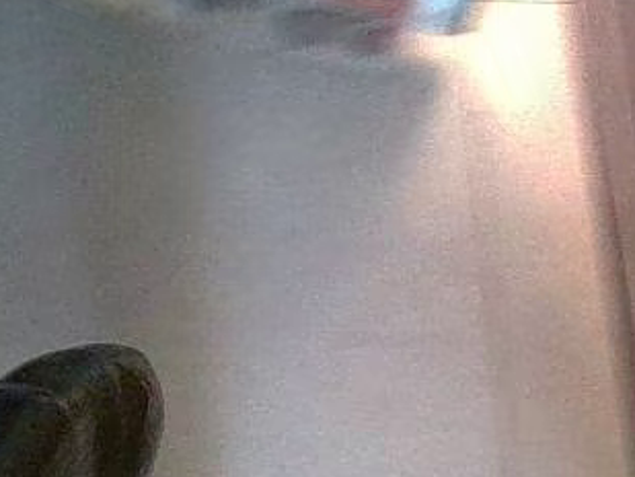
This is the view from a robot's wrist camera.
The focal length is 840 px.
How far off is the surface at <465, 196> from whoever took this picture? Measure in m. I'd estimate 0.732 meters.
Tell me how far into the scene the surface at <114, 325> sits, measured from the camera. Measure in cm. It's roughly 66.2 centimeters from the lens.
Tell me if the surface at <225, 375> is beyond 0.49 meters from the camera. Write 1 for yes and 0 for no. 1
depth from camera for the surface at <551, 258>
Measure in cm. I'd estimate 71.8 centimeters.
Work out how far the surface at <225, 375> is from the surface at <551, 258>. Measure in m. Looks like 0.298 meters.
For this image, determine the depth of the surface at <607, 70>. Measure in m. The surface at <607, 70> sits about 0.798 meters away.
